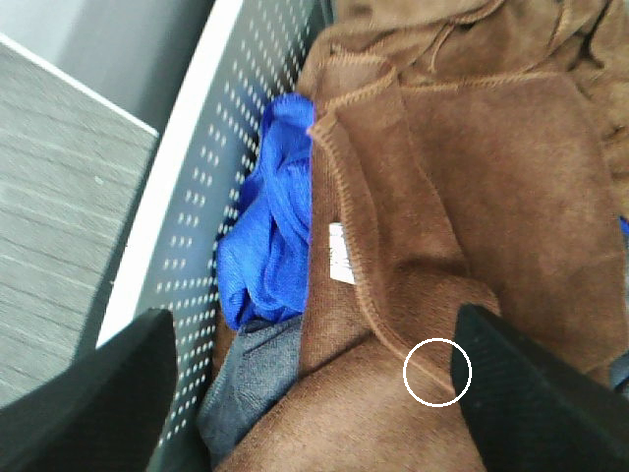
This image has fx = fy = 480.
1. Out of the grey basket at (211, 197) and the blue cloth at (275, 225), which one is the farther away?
The blue cloth is the farther one.
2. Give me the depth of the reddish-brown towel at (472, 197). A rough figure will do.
The reddish-brown towel at (472, 197) sits about 26 cm away.
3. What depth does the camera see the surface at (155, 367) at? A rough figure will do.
11 cm from the camera.
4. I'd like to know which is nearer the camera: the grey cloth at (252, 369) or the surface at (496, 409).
The surface at (496, 409) is closest.
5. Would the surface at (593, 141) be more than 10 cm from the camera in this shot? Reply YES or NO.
YES
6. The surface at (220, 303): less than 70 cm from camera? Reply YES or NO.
YES
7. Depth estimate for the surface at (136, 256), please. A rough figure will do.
Looks like 19 cm.
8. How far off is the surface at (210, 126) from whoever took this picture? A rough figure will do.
I'd say 21 cm.
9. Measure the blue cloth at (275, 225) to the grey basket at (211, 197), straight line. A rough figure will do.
The distance is about 5 cm.
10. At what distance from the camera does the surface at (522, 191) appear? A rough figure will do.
26 cm or so.
